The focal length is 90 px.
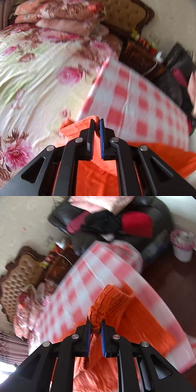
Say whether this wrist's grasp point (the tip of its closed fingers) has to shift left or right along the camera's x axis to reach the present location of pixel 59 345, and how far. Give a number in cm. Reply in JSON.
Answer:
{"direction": "left", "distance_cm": 2.8}

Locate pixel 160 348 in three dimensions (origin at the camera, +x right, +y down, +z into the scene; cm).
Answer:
(12.0, 10.2, 12.4)

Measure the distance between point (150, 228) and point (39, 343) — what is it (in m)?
1.619

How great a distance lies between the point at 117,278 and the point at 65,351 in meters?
0.245

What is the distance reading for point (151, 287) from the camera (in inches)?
7.71

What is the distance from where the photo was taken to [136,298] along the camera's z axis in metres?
0.206

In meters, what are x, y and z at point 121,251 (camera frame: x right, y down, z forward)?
(0.133, -0.238, 0.476)

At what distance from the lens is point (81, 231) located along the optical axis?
623 mm

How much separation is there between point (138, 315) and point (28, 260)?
154.0cm

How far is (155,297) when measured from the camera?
0.182 m

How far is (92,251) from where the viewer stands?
1.354 ft

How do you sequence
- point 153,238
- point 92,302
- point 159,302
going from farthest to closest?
point 153,238
point 92,302
point 159,302

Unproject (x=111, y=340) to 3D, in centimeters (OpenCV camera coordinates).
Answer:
(1.2, 4.0, 7.3)

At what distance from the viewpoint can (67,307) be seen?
0.408 m

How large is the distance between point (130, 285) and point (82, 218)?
0.819m

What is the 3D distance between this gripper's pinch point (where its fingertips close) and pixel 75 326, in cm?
23.1

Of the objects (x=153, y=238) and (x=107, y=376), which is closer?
(x=107, y=376)

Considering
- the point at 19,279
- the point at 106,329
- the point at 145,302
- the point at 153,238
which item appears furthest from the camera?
the point at 19,279

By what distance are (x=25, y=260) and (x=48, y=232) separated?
545 mm

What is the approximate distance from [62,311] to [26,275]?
4.343 ft

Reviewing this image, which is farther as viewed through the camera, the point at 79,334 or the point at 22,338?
the point at 22,338

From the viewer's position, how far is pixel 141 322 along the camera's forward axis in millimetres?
178

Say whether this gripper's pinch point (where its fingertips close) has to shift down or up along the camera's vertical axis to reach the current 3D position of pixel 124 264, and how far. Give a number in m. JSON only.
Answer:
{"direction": "up", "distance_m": 0.132}

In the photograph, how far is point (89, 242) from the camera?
54.5 centimetres

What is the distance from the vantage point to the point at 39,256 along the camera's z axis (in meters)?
1.139

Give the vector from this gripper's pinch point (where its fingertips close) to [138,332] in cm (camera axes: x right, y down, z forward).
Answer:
(8.7, 4.1, 4.6)

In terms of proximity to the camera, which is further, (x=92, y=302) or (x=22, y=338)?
(x=22, y=338)
